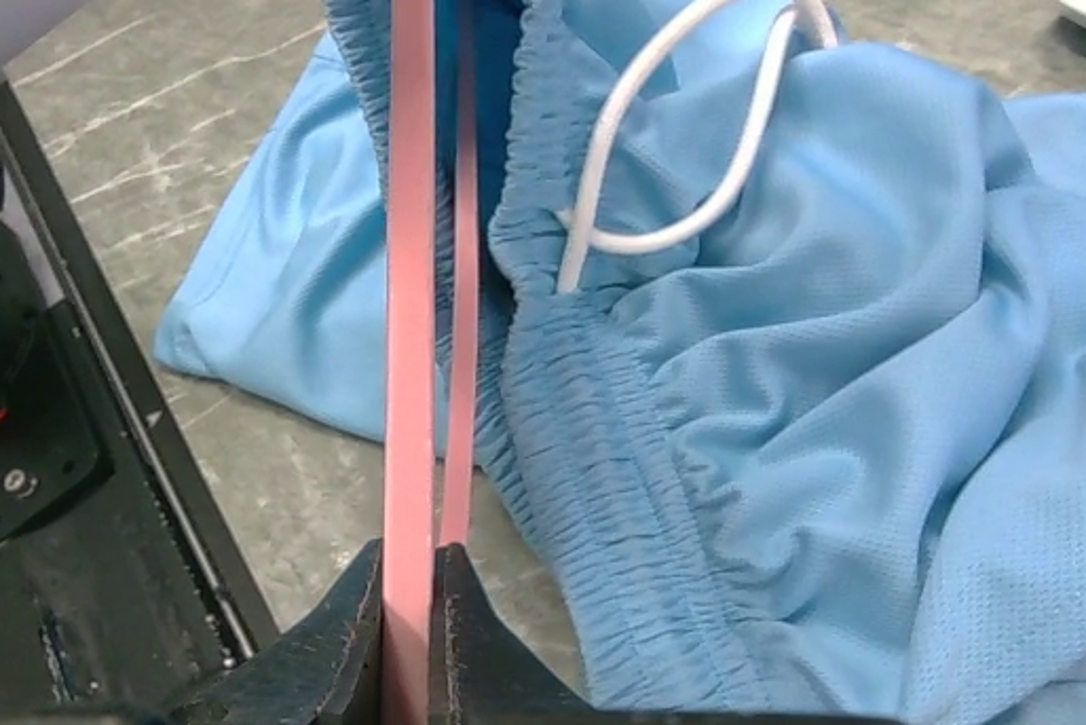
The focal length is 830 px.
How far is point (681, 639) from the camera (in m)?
0.208
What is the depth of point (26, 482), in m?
0.355
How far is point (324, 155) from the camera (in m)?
0.365
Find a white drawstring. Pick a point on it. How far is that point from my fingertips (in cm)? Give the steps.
Where the fingertips would meet: pixel (413, 564), depth ≈ 14.9 cm
White drawstring: pixel (776, 51), depth ≈ 24.4 cm
Forward = object depth - fingertip depth = 24.4 - 14.9 = 9.5 cm
Right of the fingertips ≈ 10.4 cm
Down from the fingertips ≈ -14.0 cm
Distance = √(forward² + right² + down²) = √(9.5² + 10.4² + (-14.0)²) = 19.9 cm
